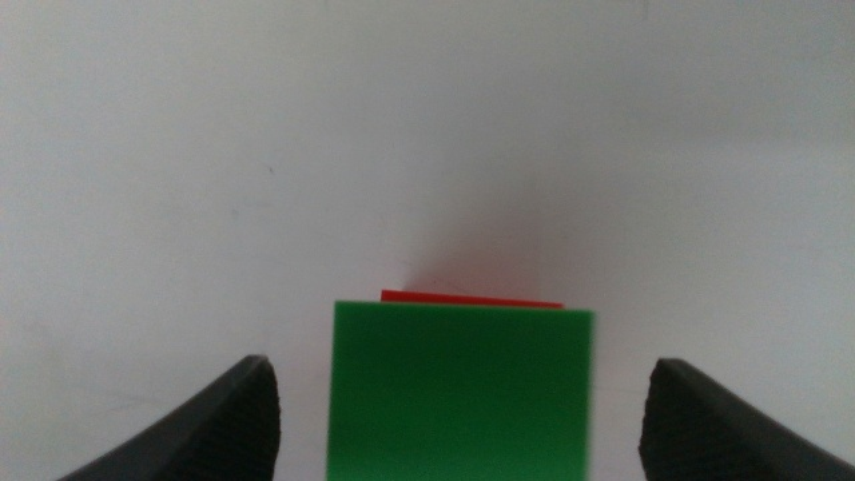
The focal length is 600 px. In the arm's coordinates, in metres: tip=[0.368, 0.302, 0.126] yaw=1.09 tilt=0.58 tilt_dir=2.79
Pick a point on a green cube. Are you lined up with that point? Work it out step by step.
Green cube: at (460, 388)
Going straight down, the gripper lands at: (456, 406)
Error right in the image ≈ 0.002 m
Error up in the image ≈ 0.003 m
Image right, in the arm's axes = (cos(yaw), sin(yaw)) = (cos(1.09), sin(1.09)) = (0.462, 0.887)
Image up, in the arm's axes = (-sin(yaw), cos(yaw)) = (-0.887, 0.462)
Move = error right * image right + error up * image up = 0.002 * (0.462, 0.887) + 0.003 * (-0.887, 0.462) = (-0.002, 0.003) m
New position = tip + move = (0.368, 0.302) + (-0.002, 0.003) = (0.366, 0.305) m
Distance to move = sqrt((-0.002)^2 + 0.003^2) = 0.004 m
Lined up (within 0.02 m)? 0.004 < 0.02, so yes
